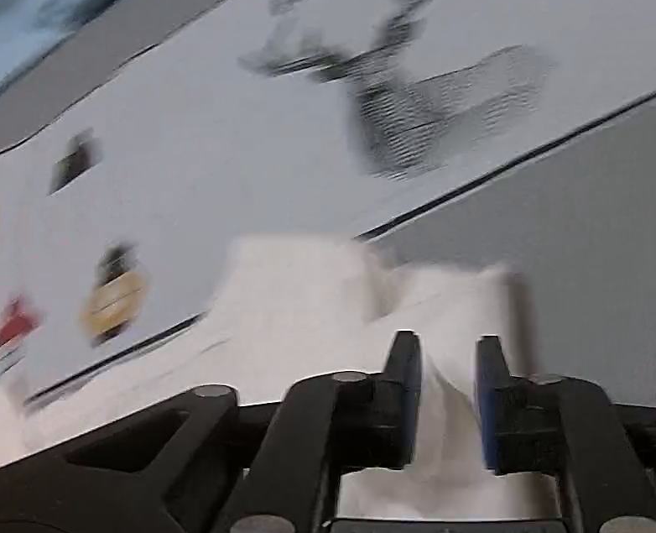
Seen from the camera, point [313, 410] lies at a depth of 90 mm.
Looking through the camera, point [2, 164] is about 649 mm away.
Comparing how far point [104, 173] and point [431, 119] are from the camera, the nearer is point [431, 119].
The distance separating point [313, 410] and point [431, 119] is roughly 295 mm.
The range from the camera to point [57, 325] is 464 mm.
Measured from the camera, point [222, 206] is 417 mm away.
